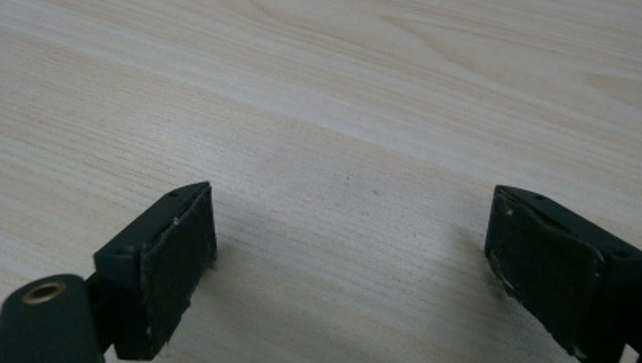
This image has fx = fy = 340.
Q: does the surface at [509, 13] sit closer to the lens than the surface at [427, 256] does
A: nope
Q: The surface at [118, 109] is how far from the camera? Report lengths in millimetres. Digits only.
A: 131
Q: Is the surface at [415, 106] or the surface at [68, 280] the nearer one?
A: surface at [68, 280]
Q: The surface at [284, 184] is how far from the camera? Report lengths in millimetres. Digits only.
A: 118
